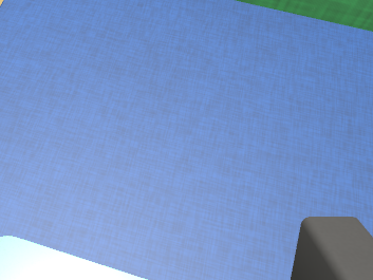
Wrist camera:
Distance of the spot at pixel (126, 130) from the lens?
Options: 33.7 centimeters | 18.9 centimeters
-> 33.7 centimeters
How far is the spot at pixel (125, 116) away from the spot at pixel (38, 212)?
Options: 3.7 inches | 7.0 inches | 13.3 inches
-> 3.7 inches
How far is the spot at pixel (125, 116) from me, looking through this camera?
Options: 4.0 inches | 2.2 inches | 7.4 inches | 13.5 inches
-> 13.5 inches
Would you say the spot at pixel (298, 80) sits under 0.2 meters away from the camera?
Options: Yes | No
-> No
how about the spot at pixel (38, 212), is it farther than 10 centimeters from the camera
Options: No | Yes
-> Yes
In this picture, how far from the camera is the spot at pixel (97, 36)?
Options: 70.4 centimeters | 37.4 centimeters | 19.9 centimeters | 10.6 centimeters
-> 37.4 centimeters
